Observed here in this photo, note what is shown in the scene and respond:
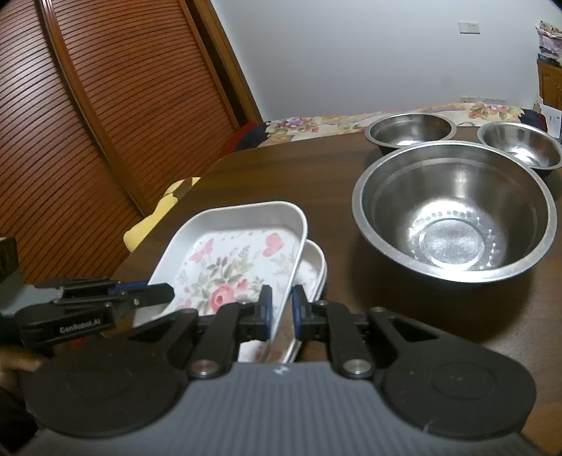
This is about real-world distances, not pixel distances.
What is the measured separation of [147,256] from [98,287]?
0.163 meters

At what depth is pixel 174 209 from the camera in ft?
1.536

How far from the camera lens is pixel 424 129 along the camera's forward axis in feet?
1.048

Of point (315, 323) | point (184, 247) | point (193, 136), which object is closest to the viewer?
point (315, 323)

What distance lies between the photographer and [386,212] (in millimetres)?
218

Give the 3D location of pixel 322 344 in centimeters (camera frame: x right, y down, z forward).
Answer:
(2.8, 8.1, 17.2)

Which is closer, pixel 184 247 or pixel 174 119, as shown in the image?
pixel 184 247

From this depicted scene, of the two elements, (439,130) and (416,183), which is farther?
(439,130)

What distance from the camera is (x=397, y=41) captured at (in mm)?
1355

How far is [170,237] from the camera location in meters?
0.385

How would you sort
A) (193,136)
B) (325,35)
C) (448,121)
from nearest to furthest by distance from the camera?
1. (448,121)
2. (193,136)
3. (325,35)

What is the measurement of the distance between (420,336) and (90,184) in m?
0.954

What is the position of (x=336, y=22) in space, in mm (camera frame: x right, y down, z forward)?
(394, -1530, 1429)

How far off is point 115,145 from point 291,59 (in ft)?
5.425

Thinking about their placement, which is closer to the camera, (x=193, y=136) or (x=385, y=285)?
(x=385, y=285)

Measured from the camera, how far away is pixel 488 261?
0.165 metres

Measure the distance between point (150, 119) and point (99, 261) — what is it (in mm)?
565

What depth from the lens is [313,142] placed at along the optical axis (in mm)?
468

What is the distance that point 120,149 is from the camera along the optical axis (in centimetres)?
76.0

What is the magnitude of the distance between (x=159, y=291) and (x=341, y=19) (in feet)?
6.760

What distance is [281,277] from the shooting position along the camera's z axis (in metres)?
0.173

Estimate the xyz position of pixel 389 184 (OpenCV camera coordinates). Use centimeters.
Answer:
(9.8, -4.3, 22.4)

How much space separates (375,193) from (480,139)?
0.586 feet
